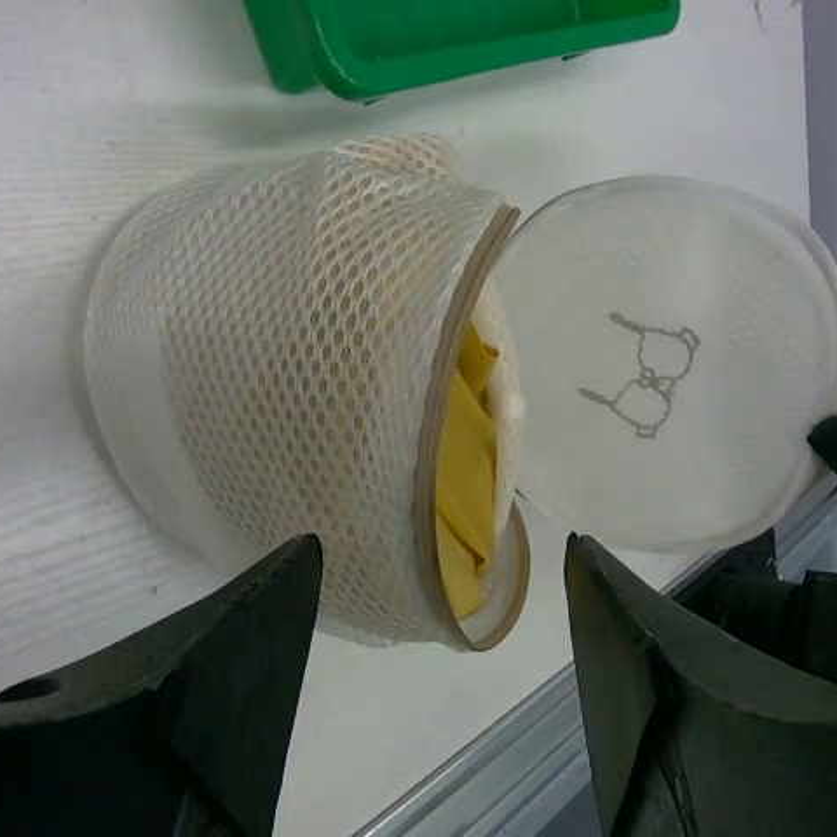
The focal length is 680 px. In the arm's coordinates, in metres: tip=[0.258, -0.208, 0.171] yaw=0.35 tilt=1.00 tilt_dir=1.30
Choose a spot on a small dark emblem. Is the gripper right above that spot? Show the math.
Small dark emblem: at (644, 375)
Going straight down, the gripper lands at: (340, 503)
Error right in the image ≈ 0.146 m
Error up in the image ≈ 0.033 m
Image right, in the arm's axes = (cos(yaw), sin(yaw)) = (cos(0.35), sin(0.35)) = (0.939, 0.343)
Image up, in the arm's axes = (-sin(yaw), cos(yaw)) = (-0.343, 0.939)
Move = error right × image right + error up × image up = 0.146 × (0.939, 0.343) + 0.033 × (-0.343, 0.939) = (0.126, 0.081) m
Target = tip + move = (0.258, -0.208) + (0.126, 0.081) = (0.384, -0.127) m
Length of the move = √(0.126² + 0.081²) = 0.150 m
Lined up (within 0.02 m)? 0.150 ≥ 0.02, so no
